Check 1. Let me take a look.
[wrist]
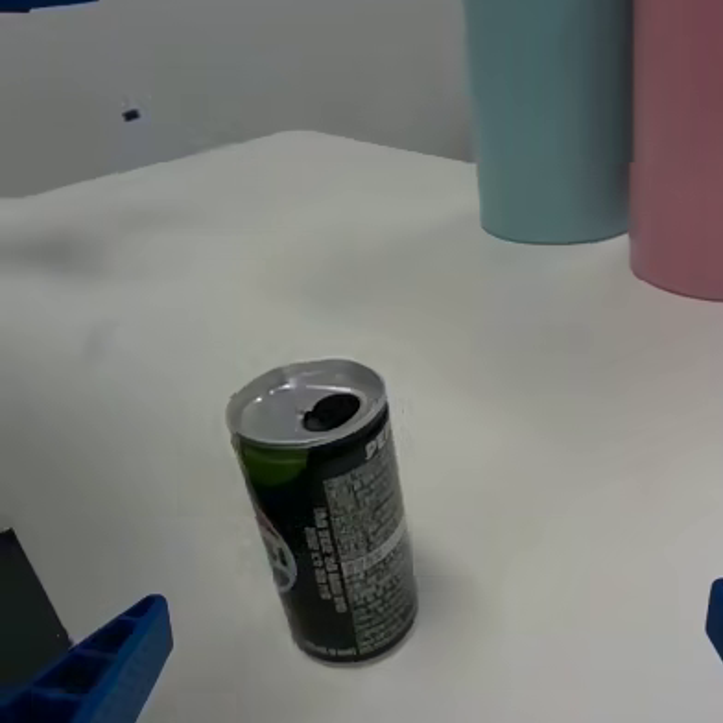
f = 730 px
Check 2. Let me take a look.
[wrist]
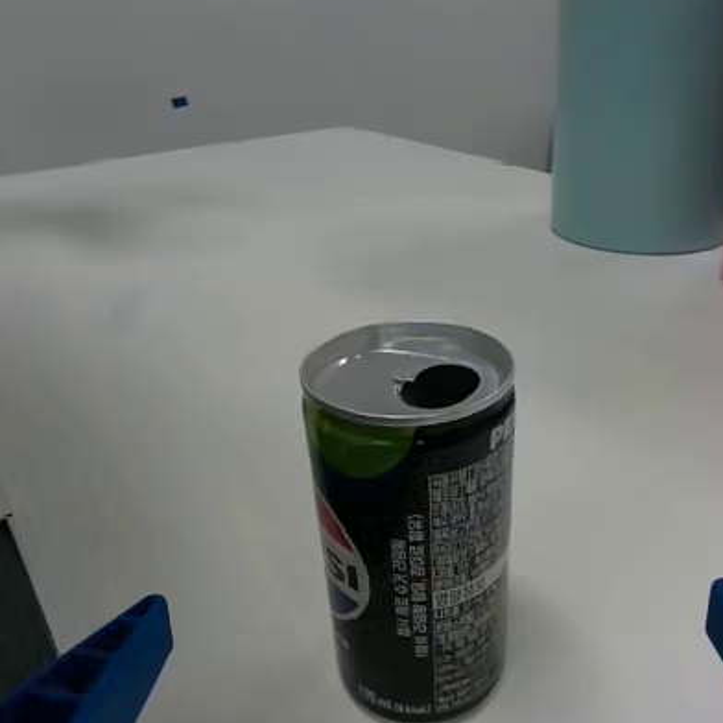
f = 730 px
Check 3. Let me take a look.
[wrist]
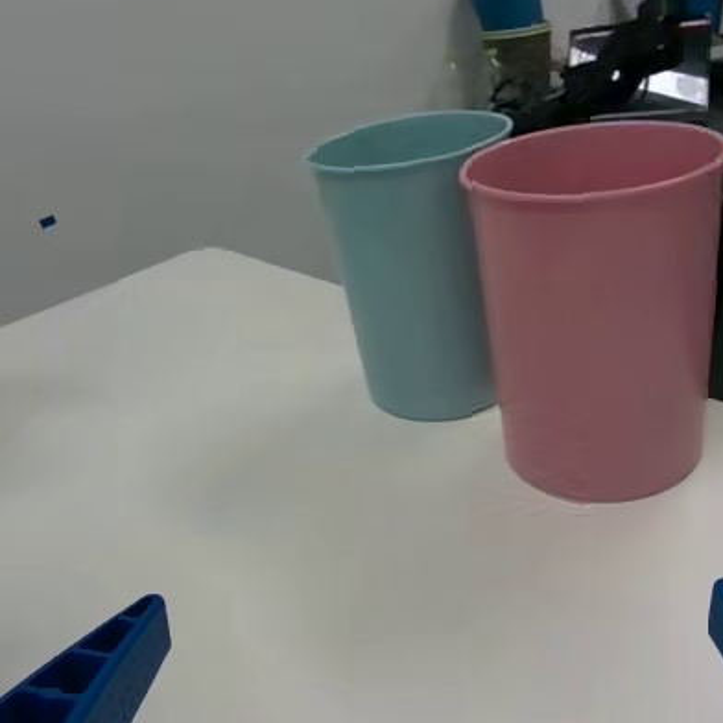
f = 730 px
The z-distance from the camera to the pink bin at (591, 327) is 0.429 metres.
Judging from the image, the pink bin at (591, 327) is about 0.268 metres long.
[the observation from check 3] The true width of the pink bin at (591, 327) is 0.146 metres.
